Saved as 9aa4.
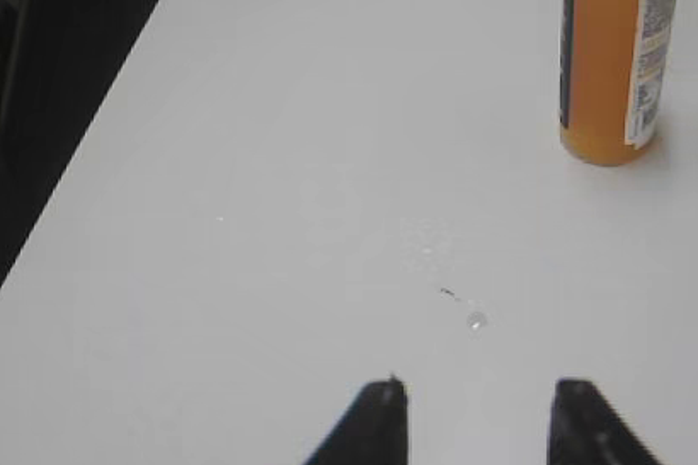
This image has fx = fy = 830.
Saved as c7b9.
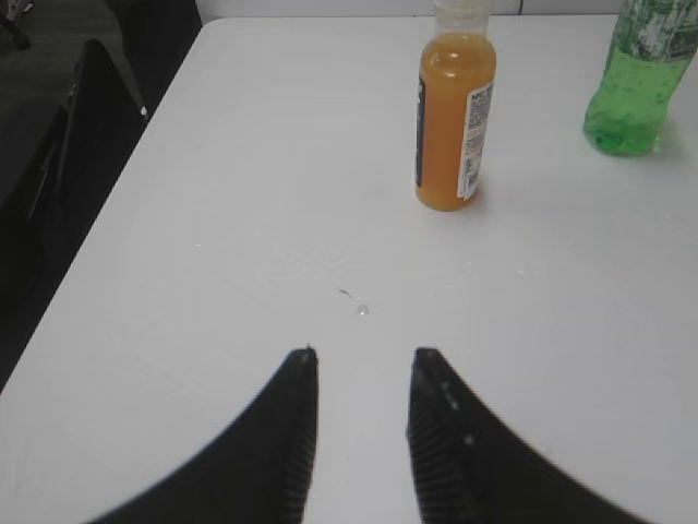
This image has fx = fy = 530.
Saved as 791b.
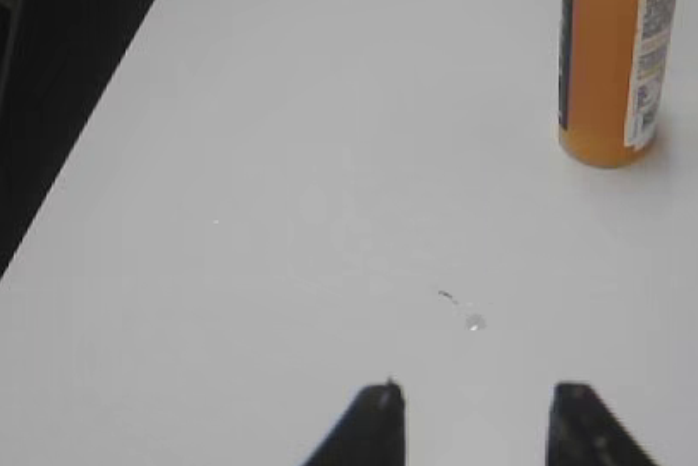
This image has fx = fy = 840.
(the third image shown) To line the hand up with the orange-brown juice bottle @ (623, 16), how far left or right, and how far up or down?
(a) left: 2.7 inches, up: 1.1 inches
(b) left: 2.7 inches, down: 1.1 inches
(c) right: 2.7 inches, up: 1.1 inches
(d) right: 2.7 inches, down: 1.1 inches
c
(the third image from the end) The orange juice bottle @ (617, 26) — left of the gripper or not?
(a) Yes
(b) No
b
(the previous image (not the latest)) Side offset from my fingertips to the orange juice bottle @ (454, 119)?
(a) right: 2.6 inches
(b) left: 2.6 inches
a
